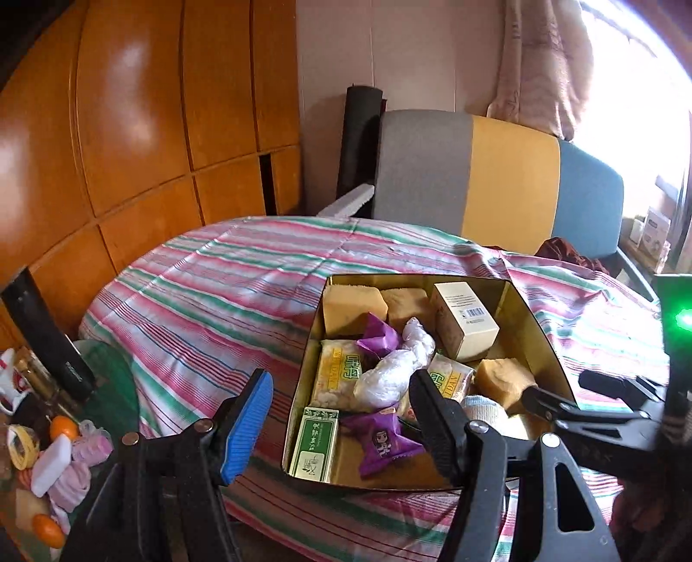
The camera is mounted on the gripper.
Depth check: which is nearer the camera, the spot at pixel [228, 309] or the spot at pixel [158, 245]?
spot at pixel [228, 309]
Measure the straight-line distance from the spot at pixel [230, 338] to the spot at pixel [228, 309]. [centimetres] Just the number.
6.7
i need the depth for the spot at pixel [230, 338]
[centimetres] Just the number.
34.5
